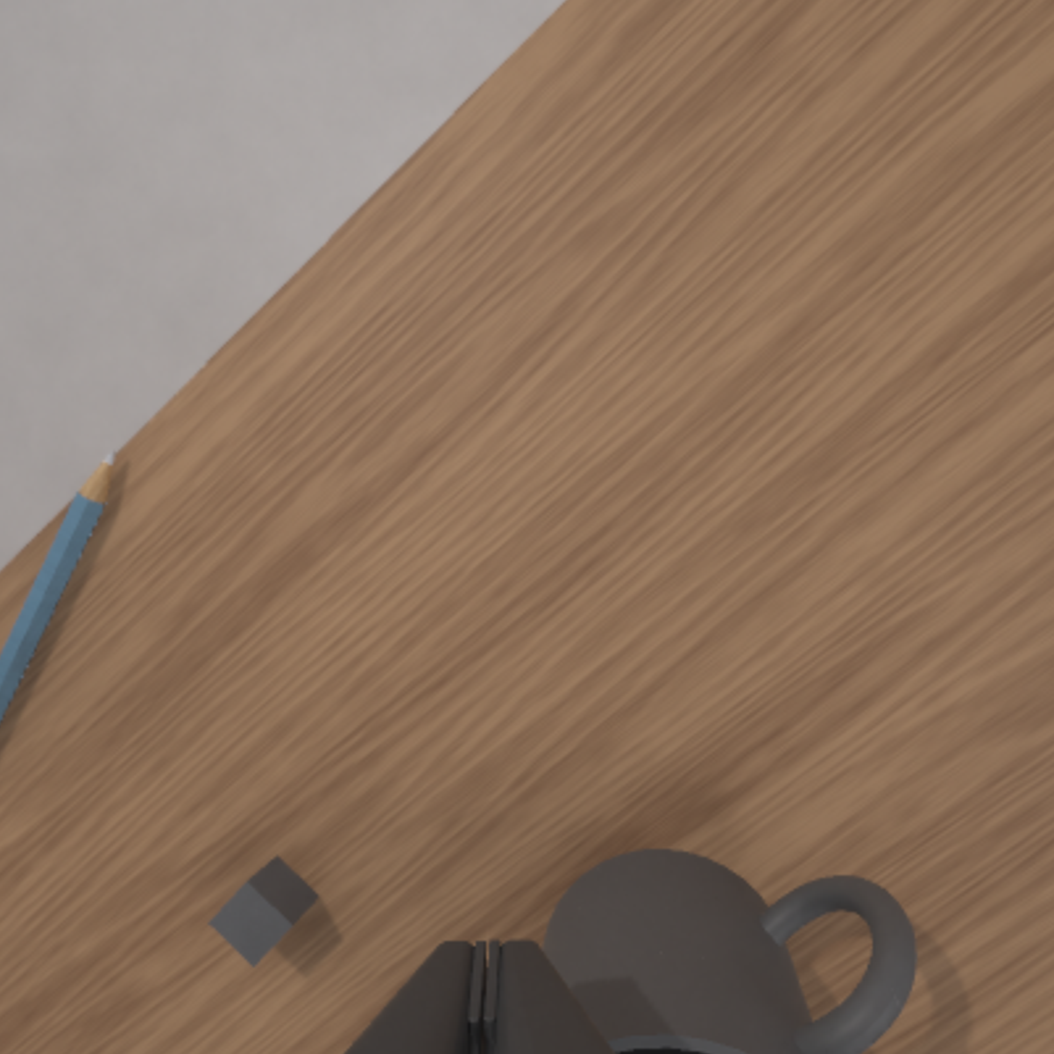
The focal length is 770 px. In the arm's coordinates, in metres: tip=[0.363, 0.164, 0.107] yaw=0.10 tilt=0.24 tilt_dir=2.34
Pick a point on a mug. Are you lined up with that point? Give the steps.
Mug: at (737, 1000)
Where the gripper would land: (555, 794)
Error right in the image ≈ 0.052 m
Error up in the image ≈ -0.021 m
Image right, in the arm's axes = (cos(yaw), sin(yaw)) = (cos(0.10), sin(0.10)) = (0.995, 0.100)
Image up, in the arm's axes = (-sin(yaw), cos(yaw)) = (-0.100, 0.995)
Move = error right × image right + error up × image up = 0.052 × (0.995, 0.100) + (-0.021) × (-0.100, 0.995) = (0.054, -0.016) m
New position = tip + move = (0.363, 0.164) + (0.054, -0.016) = (0.417, 0.148) m
Distance to move = √(0.054² + (-0.016)²) = 0.056 m
Lined up (within 0.02 m)? 0.056 ≥ 0.02, so no
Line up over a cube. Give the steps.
Cube: at (264, 910)
Where the gripper would land: (555, 794)
Error right in the image ≈ -0.097 m
Error up in the image ≈ -0.036 m
Image right, in the arm's axes = (cos(yaw), sin(yaw)) = (cos(0.10), sin(0.10)) = (0.995, 0.100)
Image up, in the arm's axes = (-sin(yaw), cos(yaw)) = (-0.100, 0.995)
Move = error right × image right + error up × image up = -0.097 × (0.995, 0.100) + (-0.036) × (-0.100, 0.995) = (-0.093, -0.046) m
New position = tip + move = (0.363, 0.164) + (-0.093, -0.046) = (0.270, 0.118) m
Distance to move = √((-0.093)² + (-0.046)²) = 0.104 m
Lined up to begin with (within 0.02 m)? 0.104 ≥ 0.02, so no
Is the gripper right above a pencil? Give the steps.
Pencil: at (30, 626)
Where the gripper would land: (555, 794)
Error right in the image ≈ -0.187 m
Error up in the image ≈ 0.058 m
Image right, in the arm's axes = (cos(yaw), sin(yaw)) = (cos(0.10), sin(0.10)) = (0.995, 0.100)
Image up, in the arm's axes = (-sin(yaw), cos(yaw)) = (-0.100, 0.995)
Move = error right × image right + error up × image up = -0.187 × (0.995, 0.100) + 0.058 × (-0.100, 0.995) = (-0.192, 0.039) m
New position = tip + move = (0.363, 0.164) + (-0.192, 0.039) = (0.171, 0.203) m
Distance to move = √((-0.192)² + 0.039²) = 0.196 m
Lined up (within 0.02 m)? 0.196 ≥ 0.02, so no
